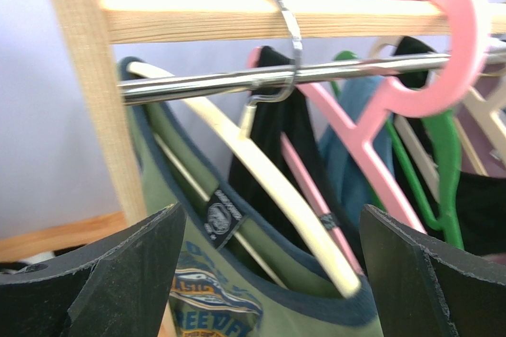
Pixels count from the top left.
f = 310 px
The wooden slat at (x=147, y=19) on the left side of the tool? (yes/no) yes
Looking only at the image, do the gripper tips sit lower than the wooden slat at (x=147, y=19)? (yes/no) yes
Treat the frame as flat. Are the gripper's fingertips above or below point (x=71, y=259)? above
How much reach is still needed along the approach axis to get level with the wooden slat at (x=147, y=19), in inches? 0.9 inches
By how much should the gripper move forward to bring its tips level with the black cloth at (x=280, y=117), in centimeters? 18.7 centimeters
